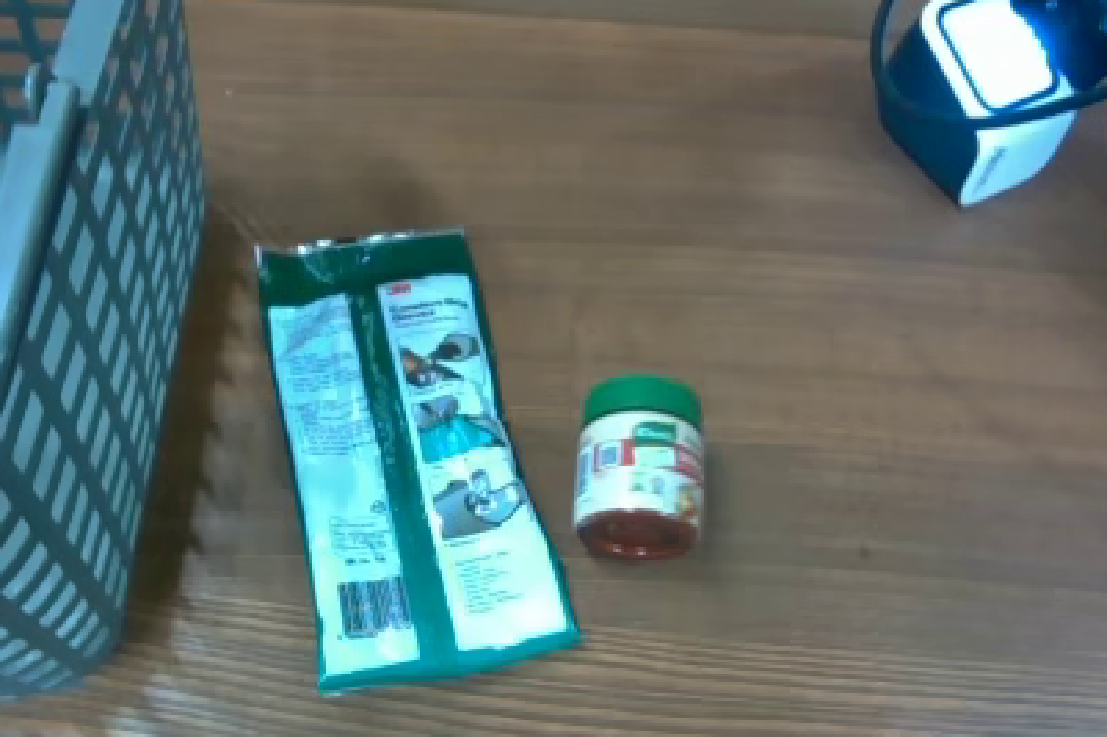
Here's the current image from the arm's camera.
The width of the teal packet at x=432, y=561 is 12.3 cm.
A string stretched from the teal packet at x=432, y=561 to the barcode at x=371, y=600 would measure 3.9 cm.
